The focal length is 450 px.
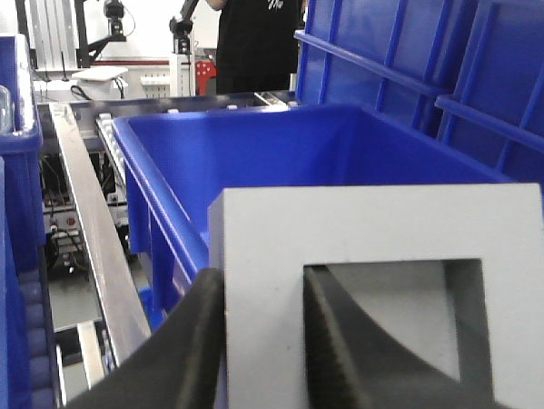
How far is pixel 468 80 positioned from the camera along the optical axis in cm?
66.5

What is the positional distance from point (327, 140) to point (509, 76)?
260 mm

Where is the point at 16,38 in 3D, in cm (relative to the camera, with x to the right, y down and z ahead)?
(-43.3, -28.2, 73.6)

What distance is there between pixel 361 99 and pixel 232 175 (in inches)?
17.30

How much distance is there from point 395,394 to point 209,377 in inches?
1.57

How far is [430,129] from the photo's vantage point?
0.762 metres

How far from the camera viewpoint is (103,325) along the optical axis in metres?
0.380

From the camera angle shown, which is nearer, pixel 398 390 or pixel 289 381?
pixel 398 390

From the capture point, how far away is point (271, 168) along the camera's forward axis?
612 mm

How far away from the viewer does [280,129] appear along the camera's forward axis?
0.589 m

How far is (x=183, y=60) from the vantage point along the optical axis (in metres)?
1.998

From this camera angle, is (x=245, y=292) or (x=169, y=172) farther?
(x=169, y=172)

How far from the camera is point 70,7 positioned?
200.4 centimetres

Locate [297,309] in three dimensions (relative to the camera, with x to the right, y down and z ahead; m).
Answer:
(0.006, 0.025, 0.110)

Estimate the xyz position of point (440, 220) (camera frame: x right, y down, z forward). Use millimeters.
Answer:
(43, 4, 116)

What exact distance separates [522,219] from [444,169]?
423mm

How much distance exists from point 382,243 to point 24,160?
427 mm

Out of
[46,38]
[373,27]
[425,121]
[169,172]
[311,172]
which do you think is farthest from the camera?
[46,38]

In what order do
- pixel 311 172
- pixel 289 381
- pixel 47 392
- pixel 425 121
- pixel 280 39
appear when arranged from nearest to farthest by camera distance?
pixel 289 381 → pixel 47 392 → pixel 311 172 → pixel 425 121 → pixel 280 39

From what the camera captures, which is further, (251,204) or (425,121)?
(425,121)

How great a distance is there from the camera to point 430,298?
0.126 meters

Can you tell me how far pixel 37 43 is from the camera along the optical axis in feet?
6.473

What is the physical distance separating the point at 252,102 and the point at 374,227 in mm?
1015
